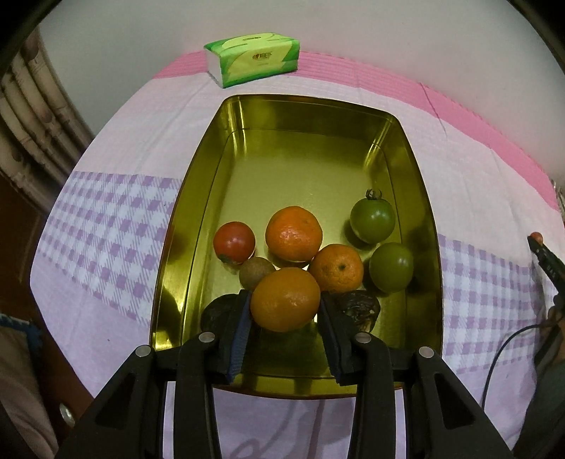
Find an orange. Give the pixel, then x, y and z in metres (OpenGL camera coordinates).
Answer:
[285, 298], at (0.001, -0.027, -0.094)

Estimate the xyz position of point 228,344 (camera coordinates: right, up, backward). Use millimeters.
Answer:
(-21, -40, -73)

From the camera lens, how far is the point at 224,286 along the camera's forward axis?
0.155m

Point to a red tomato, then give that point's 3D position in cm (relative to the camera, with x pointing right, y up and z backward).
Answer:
(233, 242), at (-3.3, -0.3, -14.2)

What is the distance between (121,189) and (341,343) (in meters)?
0.252

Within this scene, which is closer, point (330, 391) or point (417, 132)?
point (330, 391)

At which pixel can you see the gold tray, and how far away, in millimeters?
(184, 226), 139 millimeters

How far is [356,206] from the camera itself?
16.0 cm

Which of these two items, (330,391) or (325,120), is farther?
(325,120)

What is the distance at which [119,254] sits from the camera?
6.37 inches

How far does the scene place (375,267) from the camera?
141 millimetres

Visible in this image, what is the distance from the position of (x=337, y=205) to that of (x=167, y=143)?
0.670ft

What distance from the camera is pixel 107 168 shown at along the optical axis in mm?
202

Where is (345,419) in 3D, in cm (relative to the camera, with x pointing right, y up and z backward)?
(4.7, -13.6, -11.7)

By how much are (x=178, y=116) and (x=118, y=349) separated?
28.2 centimetres

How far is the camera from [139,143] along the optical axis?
0.711 feet

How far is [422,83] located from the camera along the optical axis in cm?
31.5

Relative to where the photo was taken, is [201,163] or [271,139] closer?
[201,163]

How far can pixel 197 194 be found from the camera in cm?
15.6

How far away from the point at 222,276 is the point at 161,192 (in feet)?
0.358

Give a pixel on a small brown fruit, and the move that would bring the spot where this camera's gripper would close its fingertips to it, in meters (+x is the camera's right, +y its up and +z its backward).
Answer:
[254, 270], offset (-0.018, 0.014, -0.008)

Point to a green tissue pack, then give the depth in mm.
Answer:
[253, 58], 235 mm
